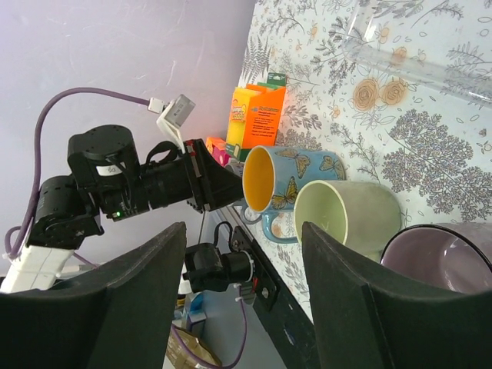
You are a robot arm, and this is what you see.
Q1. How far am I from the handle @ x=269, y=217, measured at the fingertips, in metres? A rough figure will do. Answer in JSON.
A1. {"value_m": 0.25}

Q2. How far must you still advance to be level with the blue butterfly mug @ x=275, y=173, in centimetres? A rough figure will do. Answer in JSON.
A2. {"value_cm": 16}

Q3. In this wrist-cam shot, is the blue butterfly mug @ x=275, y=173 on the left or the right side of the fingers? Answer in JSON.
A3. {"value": "right"}

